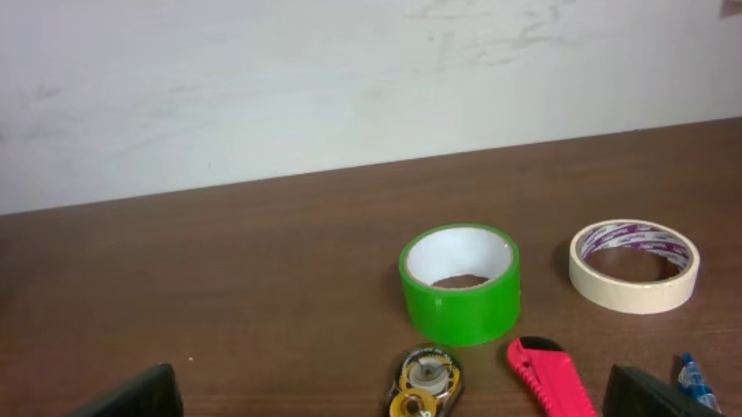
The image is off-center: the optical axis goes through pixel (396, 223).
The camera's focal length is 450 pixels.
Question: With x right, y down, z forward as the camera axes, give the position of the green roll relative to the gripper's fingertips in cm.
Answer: (5.6, -0.9, 28.4)

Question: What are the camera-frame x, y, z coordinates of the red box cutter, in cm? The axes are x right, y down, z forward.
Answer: (9.1, 8.7, 28.3)

